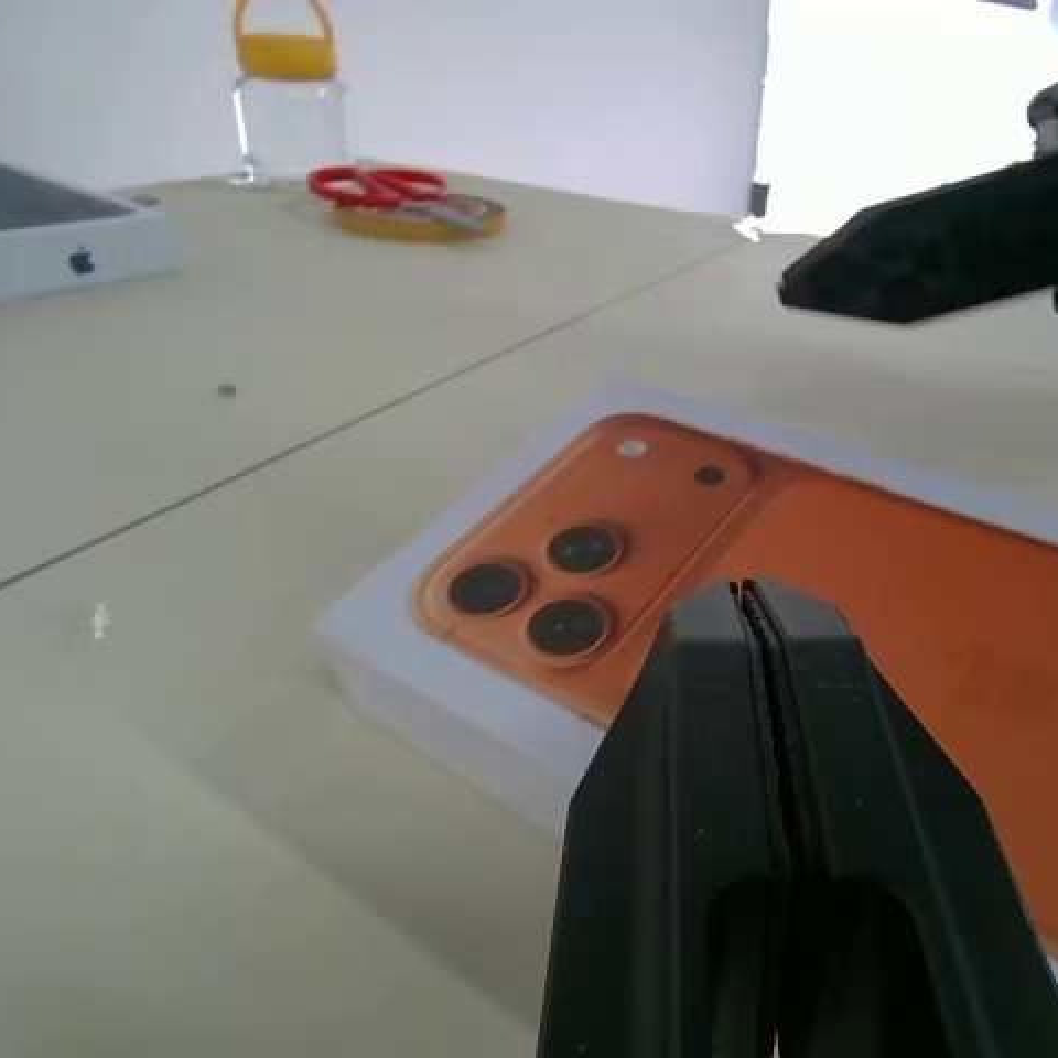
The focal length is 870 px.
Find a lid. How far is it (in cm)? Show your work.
Pixel: (278, 56)
Opposite edges: (236, 39), (333, 39)
Span in the image = 333 − 236 = 97 px
Actual span ≈ 6.4 cm
Distance from the camera = focal length × actual span ÷ span in the image = 870 × 6.4 ÷ 97 = 57.4 cm
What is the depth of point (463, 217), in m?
0.538
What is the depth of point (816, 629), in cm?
7.9
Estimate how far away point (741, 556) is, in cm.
17.3
